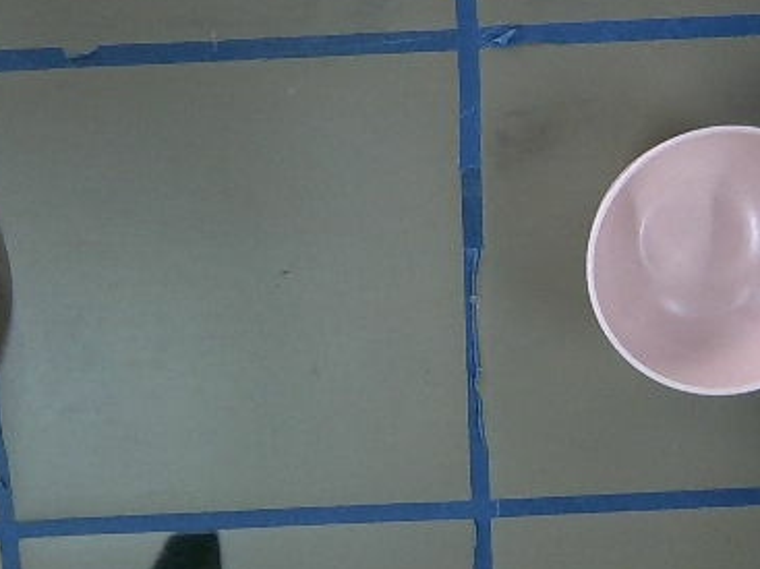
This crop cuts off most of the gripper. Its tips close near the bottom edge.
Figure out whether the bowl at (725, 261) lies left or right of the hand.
right
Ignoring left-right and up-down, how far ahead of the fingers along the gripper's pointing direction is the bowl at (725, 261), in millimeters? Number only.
304
